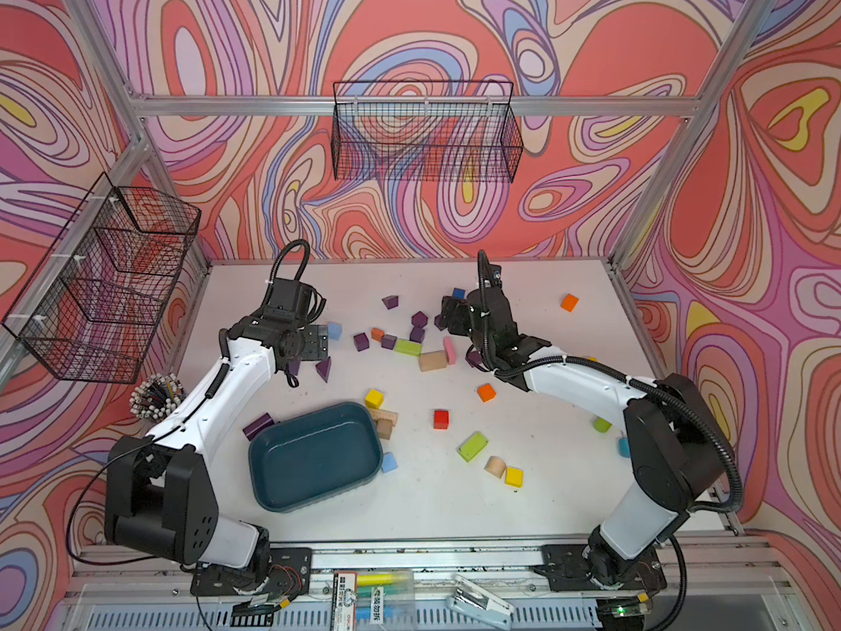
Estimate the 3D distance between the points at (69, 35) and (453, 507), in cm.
109.7
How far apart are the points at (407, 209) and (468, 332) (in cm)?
47.5
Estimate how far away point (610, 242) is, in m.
1.23
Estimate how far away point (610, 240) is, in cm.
122.5
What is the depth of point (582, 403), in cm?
57.4
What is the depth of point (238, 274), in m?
1.25
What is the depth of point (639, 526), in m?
0.57
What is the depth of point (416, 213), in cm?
115.0
